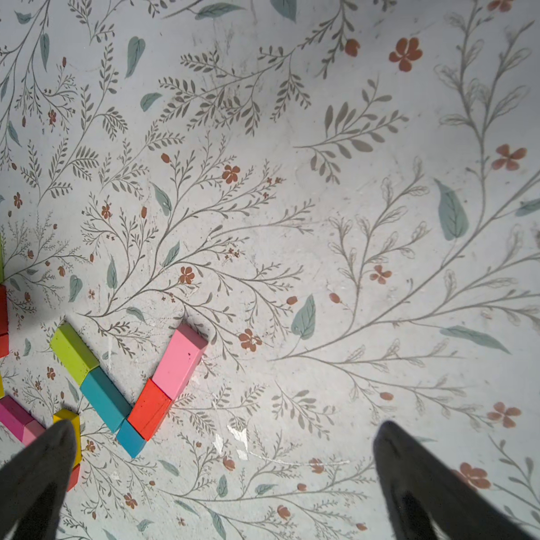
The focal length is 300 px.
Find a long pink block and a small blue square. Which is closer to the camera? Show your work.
Long pink block: at (185, 349), depth ≈ 26.3 cm
Small blue square: at (131, 441), depth ≈ 31.0 cm
Depths: 26.3 < 31.0
Closer: long pink block
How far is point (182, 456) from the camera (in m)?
0.302
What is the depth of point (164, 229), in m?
0.274
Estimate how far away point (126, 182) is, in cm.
28.6
